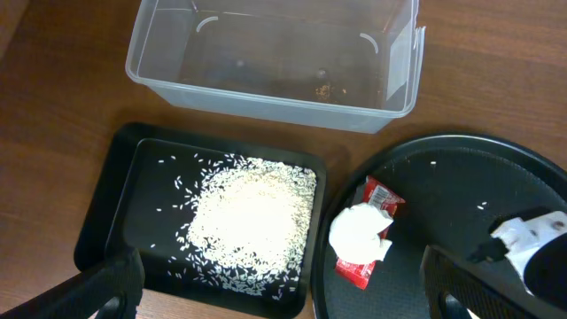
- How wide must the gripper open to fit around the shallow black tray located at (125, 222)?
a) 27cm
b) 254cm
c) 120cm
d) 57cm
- a)
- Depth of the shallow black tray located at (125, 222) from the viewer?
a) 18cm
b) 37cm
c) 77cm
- b)
